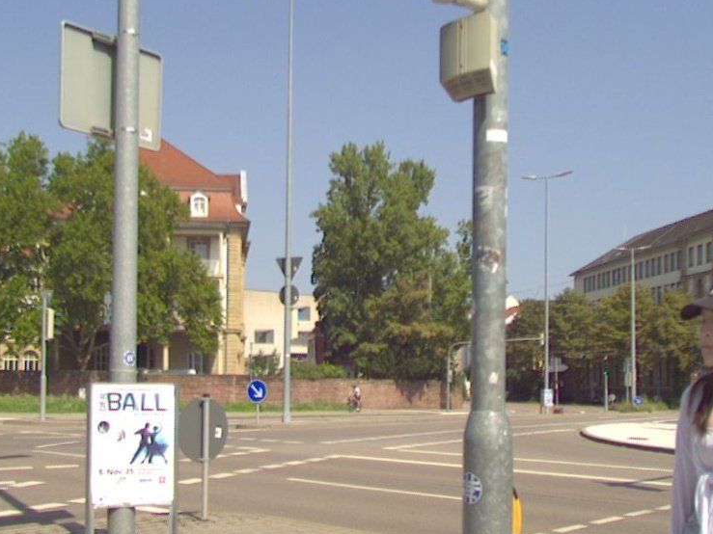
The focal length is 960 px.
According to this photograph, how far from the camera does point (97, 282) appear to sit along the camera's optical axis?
2450 inches

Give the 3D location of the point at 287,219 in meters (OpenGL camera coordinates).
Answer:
(-1.94, 1.27, -27.12)

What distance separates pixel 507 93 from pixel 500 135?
13 centimetres

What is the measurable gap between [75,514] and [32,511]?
66 cm

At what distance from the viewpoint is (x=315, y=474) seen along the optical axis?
1421 cm

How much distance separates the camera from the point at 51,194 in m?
68.8

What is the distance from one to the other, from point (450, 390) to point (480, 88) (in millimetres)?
71144

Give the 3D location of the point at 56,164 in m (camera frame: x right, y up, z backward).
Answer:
(-21.44, 7.14, -68.08)

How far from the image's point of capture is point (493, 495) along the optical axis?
38.3 ft

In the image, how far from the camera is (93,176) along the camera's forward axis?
2552 inches

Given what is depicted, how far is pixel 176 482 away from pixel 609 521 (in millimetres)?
4864

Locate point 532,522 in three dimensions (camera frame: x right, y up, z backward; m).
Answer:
(1.77, -2.53, -9.79)

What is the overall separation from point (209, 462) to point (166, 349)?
60.7 meters

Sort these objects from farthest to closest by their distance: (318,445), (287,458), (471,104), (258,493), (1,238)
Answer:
1. (1,238)
2. (318,445)
3. (287,458)
4. (258,493)
5. (471,104)

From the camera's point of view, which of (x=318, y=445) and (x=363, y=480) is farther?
(x=318, y=445)

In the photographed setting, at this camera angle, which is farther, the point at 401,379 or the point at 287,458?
the point at 401,379

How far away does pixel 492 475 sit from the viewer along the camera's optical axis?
14284mm

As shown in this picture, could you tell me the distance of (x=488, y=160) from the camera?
3111mm

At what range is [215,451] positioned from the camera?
8736 mm

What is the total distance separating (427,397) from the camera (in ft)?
261

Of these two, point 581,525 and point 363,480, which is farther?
point 363,480

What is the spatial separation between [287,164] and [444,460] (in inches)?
495

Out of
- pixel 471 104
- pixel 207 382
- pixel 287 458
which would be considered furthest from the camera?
pixel 207 382
